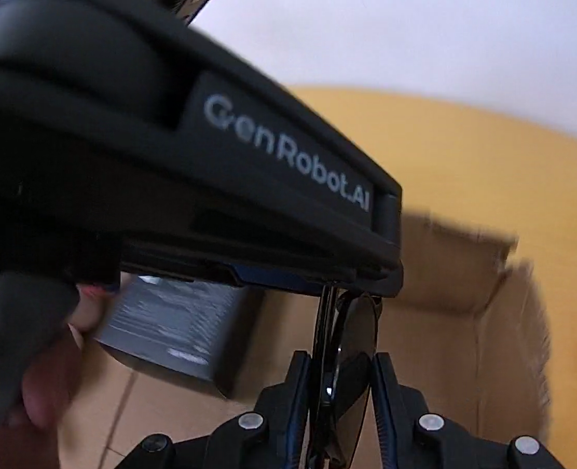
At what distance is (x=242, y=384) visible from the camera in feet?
0.698

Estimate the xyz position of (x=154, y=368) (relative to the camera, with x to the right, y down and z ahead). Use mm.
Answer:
(-97, 89, 195)

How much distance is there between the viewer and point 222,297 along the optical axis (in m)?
0.219

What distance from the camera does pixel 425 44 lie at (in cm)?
50.5

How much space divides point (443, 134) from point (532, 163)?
0.162 metres

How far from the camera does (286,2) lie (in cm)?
52.7

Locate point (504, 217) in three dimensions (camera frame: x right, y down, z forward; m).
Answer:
(0.256, -0.028, 0.319)

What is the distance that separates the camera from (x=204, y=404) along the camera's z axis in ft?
0.673

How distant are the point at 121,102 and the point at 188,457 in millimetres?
80

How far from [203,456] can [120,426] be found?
19.6 centimetres

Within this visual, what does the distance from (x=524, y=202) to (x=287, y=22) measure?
556mm

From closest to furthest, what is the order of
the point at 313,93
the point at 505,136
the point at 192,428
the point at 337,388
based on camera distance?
1. the point at 337,388
2. the point at 192,428
3. the point at 505,136
4. the point at 313,93

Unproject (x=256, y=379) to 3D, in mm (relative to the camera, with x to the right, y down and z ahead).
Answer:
(-26, 104, 215)

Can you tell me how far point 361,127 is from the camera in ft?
1.641

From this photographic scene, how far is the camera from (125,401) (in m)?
0.210

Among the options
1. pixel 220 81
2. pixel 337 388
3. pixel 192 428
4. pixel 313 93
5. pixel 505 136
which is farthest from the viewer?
pixel 313 93

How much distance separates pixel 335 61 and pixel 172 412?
653 mm

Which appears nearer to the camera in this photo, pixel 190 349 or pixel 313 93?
pixel 190 349

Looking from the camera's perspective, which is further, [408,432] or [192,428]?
[192,428]

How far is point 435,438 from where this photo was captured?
61mm

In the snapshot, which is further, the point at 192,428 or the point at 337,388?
the point at 192,428

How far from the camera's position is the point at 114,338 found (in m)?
0.204

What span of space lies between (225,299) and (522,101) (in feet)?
2.232
